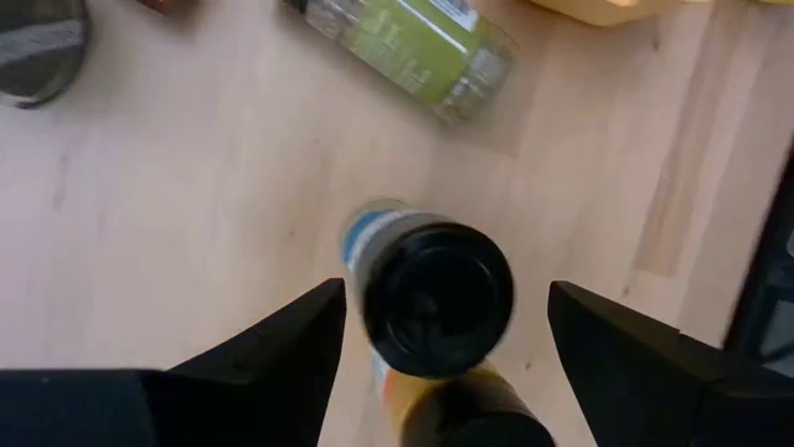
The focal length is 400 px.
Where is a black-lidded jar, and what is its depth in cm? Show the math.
Pixel: (428, 267)
Opposite edges: (357, 306), (506, 261)
Apparent span = sqrt((506 - 357)**2 + (306 - 261)**2) = 156 px
True span ~ 4.5 cm
Depth = focal length * true span / apparent span = 400 * 4.5 / 156 = 11.5 cm
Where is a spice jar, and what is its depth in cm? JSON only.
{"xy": [426, 41], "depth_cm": 16.0}
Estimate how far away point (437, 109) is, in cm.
18.1
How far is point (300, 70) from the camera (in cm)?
19.3
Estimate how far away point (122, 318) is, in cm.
18.9
